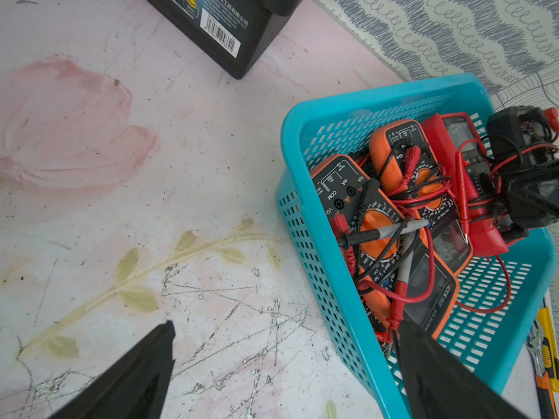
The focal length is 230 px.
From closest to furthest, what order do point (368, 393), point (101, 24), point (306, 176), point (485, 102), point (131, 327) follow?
point (306, 176)
point (131, 327)
point (101, 24)
point (368, 393)
point (485, 102)

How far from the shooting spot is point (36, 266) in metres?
0.169

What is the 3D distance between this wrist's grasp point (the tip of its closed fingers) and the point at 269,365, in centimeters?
15.4

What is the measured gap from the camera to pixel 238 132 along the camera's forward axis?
256mm

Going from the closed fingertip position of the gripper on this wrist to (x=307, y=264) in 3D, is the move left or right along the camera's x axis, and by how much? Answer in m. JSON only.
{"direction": "right", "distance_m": 0.024}

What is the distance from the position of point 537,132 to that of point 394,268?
0.223 meters

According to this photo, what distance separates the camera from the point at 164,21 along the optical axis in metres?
0.244

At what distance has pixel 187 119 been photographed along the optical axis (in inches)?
9.25

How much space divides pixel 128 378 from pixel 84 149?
19.1cm

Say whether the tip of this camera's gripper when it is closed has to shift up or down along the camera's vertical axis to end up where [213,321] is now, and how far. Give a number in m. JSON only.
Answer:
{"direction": "down", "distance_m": 0.043}

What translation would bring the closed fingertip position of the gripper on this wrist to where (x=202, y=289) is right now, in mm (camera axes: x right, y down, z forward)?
(-70, 18, 114)

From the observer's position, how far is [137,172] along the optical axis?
0.680 feet

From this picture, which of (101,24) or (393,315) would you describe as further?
(101,24)

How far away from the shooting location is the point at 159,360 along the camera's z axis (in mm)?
86

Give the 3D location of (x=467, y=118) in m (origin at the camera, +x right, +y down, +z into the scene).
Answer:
(0.257, -0.116, 0.310)

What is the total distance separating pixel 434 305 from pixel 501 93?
18.05 inches

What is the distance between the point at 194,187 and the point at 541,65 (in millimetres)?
575

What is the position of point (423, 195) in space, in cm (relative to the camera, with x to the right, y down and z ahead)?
(15.4, -1.5, 24.7)

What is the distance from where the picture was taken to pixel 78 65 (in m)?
0.203

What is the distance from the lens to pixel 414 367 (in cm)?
8.4

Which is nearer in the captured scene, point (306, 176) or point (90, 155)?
point (306, 176)

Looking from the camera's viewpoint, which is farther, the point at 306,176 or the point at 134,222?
the point at 134,222

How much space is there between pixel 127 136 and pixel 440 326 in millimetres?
316

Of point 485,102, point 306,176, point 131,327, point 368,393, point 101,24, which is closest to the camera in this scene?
point 306,176

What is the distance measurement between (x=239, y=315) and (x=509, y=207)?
12.05 inches

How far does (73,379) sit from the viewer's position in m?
0.166

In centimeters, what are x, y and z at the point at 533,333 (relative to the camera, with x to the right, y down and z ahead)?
(46.4, 21.2, 42.0)
